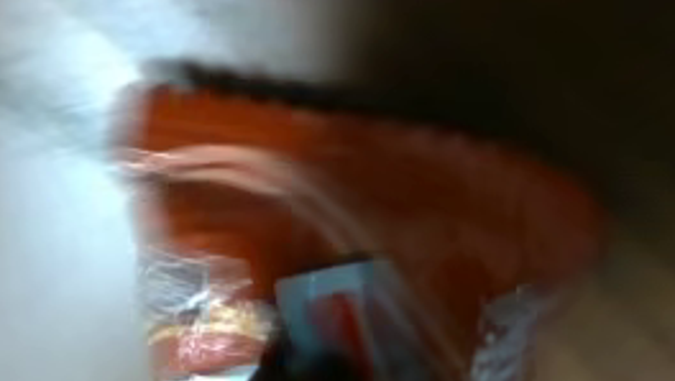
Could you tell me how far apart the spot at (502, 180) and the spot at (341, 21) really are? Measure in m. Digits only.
0.027
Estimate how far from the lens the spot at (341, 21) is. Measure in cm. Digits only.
9.5
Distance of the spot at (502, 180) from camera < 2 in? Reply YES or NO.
NO
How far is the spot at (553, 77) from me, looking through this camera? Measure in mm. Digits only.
96
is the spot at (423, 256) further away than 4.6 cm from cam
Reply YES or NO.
YES
